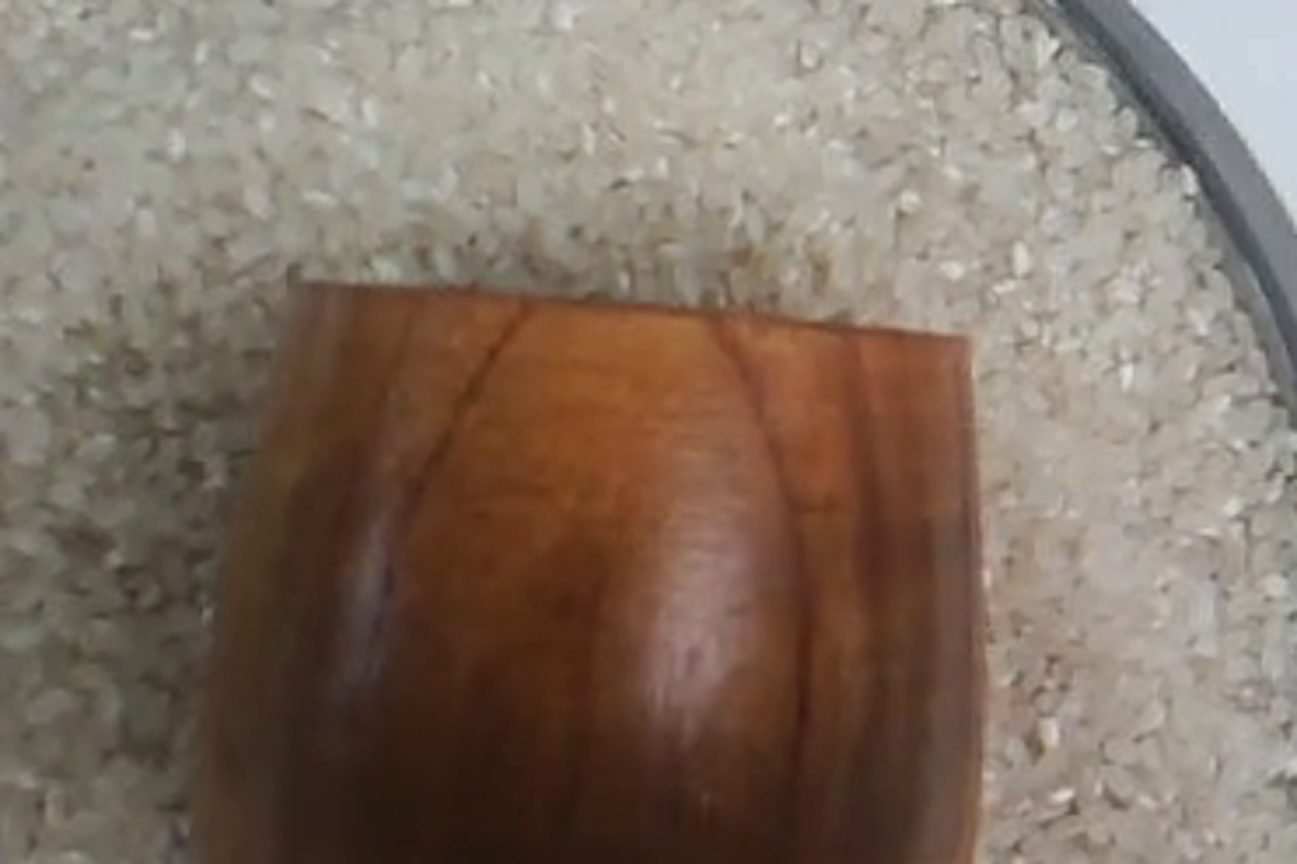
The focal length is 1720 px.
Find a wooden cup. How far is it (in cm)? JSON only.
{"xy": [596, 739], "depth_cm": 13.0}
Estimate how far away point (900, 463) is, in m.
0.143
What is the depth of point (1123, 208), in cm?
21.4
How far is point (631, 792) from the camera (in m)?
0.130
